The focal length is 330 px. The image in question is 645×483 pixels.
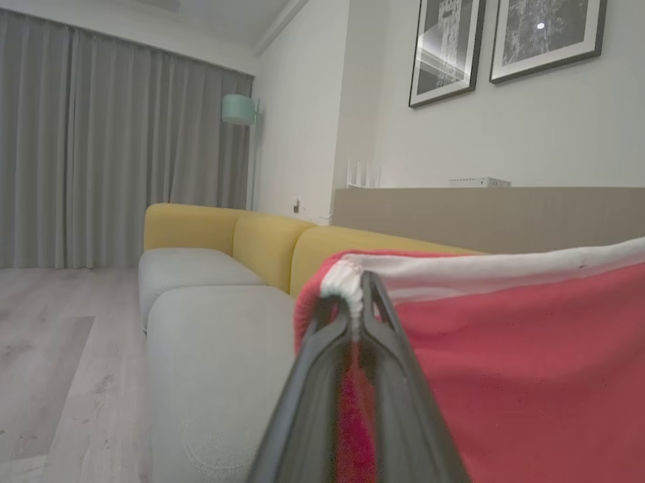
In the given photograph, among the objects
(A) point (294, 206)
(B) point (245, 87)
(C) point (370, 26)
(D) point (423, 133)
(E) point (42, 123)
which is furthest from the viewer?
(B) point (245, 87)

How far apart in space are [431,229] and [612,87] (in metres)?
0.768

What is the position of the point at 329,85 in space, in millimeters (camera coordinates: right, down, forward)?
(49, -988, 2119)

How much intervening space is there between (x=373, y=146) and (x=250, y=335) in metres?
1.545

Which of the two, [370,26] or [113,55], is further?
[113,55]

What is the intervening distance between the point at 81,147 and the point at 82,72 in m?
0.660

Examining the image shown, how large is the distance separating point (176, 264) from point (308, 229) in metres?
0.832

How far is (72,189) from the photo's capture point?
307.7 cm

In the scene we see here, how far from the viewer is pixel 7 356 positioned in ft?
4.737

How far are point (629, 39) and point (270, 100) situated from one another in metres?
2.735

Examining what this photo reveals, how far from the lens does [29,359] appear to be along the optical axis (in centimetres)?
143.4

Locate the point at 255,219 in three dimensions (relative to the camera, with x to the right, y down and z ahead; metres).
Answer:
(-0.485, -0.163, 2.484)

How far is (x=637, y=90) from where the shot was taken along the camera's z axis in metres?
0.946

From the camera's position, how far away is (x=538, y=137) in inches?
48.40

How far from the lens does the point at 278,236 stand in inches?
73.81

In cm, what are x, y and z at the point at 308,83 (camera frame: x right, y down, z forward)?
(-9.8, -113.4, 241.5)

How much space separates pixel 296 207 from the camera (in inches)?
98.09

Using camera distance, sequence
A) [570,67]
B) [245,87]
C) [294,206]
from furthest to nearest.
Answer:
[245,87] > [294,206] > [570,67]

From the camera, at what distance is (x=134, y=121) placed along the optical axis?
128.69 inches

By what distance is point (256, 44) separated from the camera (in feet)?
11.656

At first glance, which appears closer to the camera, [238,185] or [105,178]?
[105,178]

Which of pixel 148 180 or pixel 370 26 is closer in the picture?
pixel 370 26

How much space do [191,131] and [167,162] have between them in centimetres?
39.4
